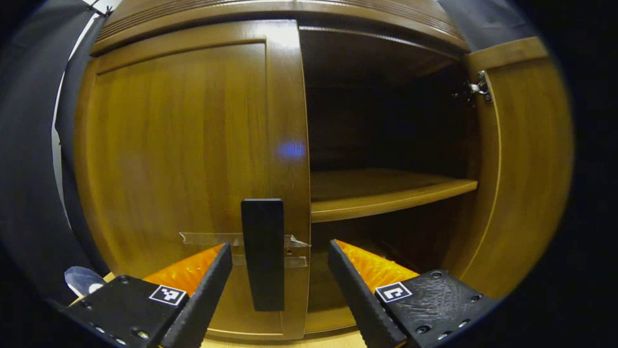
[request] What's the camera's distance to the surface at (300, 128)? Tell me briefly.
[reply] 0.159 meters from the camera.
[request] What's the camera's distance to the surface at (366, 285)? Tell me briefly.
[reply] 0.089 meters from the camera.
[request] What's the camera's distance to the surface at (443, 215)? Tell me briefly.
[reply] 0.290 meters from the camera.
